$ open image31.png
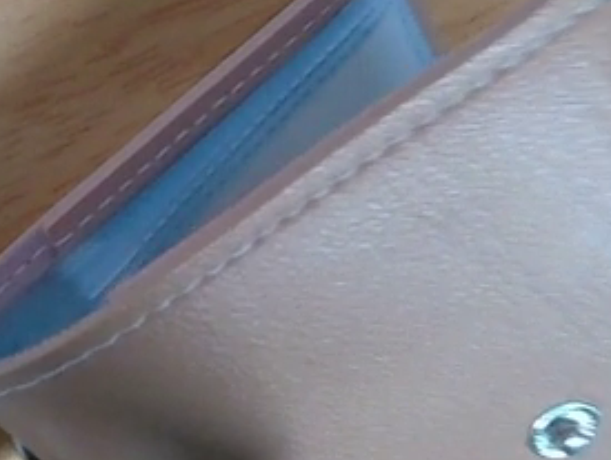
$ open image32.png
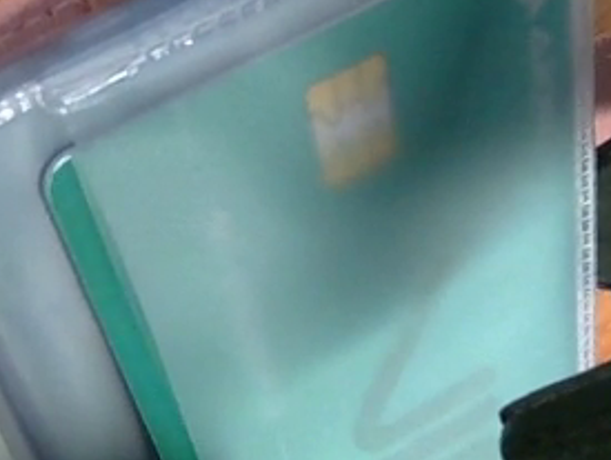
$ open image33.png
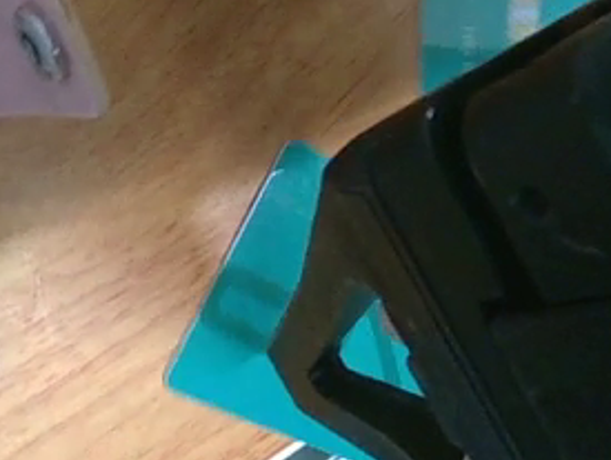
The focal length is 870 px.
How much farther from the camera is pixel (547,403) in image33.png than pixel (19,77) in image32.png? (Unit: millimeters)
21 mm.
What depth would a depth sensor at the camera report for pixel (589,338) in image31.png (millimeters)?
About 102 mm.
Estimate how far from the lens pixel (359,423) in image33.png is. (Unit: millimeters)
About 143 mm.
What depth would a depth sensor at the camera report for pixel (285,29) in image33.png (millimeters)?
About 159 mm.
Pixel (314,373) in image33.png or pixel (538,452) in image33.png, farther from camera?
Pixel (314,373) in image33.png.
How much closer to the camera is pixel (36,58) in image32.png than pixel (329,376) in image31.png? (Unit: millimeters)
28 mm.
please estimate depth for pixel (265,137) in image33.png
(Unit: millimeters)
About 162 mm.
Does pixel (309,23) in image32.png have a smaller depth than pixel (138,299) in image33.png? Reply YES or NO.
YES.
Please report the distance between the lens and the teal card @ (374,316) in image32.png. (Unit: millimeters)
About 91 mm.
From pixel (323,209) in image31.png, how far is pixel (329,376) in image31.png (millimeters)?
About 20 mm.
